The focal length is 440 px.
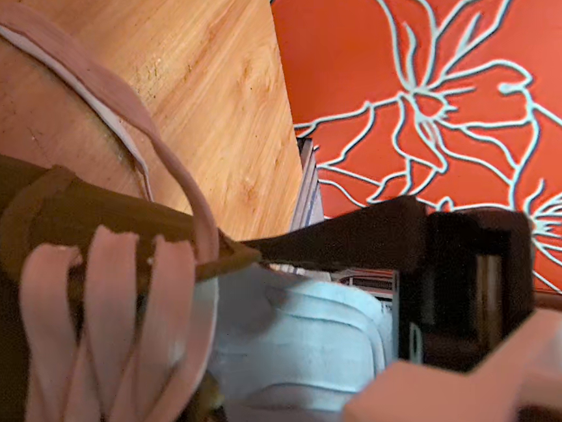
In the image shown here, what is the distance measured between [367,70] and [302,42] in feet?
0.288

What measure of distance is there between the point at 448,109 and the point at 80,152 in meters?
0.499

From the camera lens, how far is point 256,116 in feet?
1.381

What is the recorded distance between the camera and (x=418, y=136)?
2.030ft

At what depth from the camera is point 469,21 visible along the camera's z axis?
50.6 cm

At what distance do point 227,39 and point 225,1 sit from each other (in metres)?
0.027

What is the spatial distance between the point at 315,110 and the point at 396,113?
0.336 feet

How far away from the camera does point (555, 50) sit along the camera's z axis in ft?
1.674

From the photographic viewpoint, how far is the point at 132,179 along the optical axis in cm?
23.0

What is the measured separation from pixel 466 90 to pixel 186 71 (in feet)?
1.291

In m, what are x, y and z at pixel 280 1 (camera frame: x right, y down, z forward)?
(-0.003, -0.239, 0.525)

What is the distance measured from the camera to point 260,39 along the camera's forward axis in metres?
0.423

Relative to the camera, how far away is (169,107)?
26.5 centimetres

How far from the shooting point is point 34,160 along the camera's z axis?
0.164 metres

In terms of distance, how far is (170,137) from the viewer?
26.8 centimetres

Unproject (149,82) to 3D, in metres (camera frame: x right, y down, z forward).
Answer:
(-0.077, -0.071, 0.243)

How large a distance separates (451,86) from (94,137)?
475 millimetres

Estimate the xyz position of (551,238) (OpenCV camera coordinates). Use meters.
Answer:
(0.362, 0.031, 0.694)
